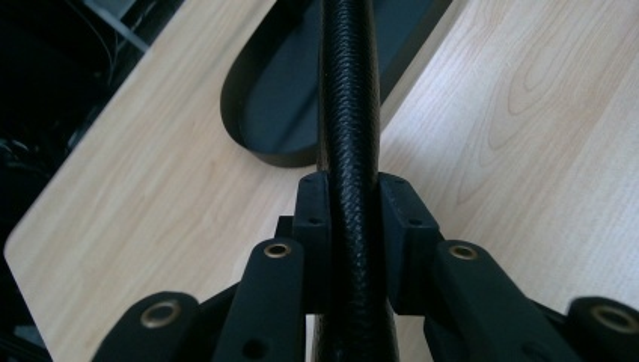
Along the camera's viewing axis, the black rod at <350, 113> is 4.7 in out.
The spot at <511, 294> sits 2.4 in from the camera.
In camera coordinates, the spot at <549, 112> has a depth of 8.8 in.
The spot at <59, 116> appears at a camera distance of 59.0 in.
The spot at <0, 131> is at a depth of 53.3 in.
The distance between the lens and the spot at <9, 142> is 53.2 in.
